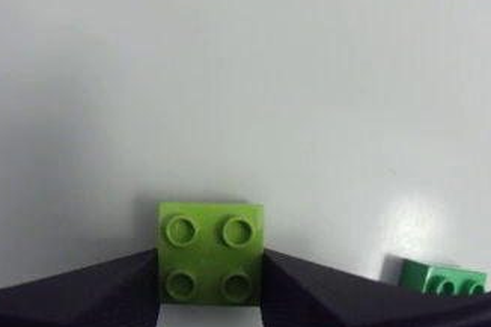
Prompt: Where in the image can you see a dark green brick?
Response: (443, 276)

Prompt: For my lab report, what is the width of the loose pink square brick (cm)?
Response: Loose pink square brick not found

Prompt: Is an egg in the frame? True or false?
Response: False

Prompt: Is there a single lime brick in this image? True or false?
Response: True

